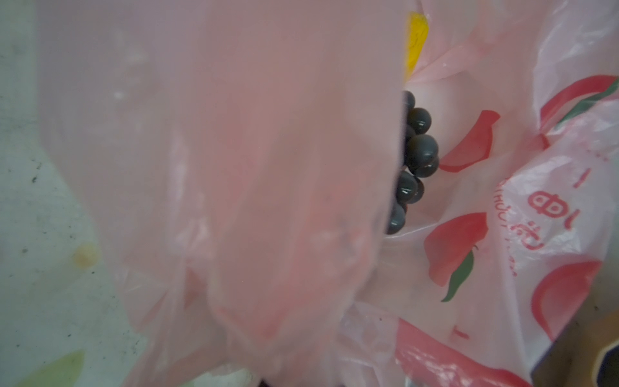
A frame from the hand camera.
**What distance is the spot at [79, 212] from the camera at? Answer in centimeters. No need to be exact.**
About 13 centimeters

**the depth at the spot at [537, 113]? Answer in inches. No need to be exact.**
About 5 inches

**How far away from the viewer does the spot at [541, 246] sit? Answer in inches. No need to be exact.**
About 4 inches

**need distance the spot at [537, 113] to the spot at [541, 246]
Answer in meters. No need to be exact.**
About 0.08 meters

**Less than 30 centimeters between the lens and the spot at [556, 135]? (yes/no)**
Yes

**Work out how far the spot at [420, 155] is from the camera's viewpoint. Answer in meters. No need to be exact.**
About 0.14 meters

